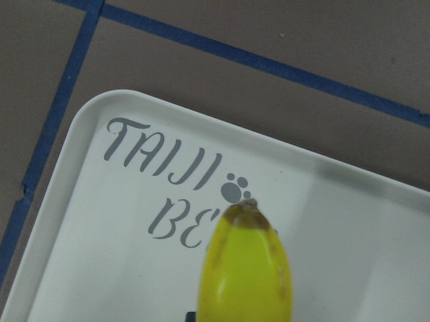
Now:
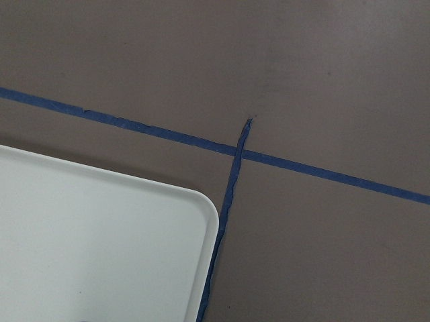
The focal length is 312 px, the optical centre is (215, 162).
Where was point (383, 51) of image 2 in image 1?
out of view
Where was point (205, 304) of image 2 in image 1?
out of view
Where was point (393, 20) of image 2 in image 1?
out of view
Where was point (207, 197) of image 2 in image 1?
out of view
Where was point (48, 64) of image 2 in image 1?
[378, 42]
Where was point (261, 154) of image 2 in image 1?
out of view
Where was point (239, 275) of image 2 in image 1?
out of view
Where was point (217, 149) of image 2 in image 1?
out of view
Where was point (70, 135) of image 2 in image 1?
[404, 148]
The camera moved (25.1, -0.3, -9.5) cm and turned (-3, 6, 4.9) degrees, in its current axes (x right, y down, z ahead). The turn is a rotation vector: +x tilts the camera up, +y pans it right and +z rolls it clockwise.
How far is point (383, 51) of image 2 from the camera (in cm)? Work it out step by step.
Match in image 1: out of view, so can't triangulate
Depth ≈ 35.8 cm
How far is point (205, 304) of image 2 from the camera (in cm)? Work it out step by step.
Match in image 1: out of view, so can't triangulate
Depth ≈ 33.2 cm
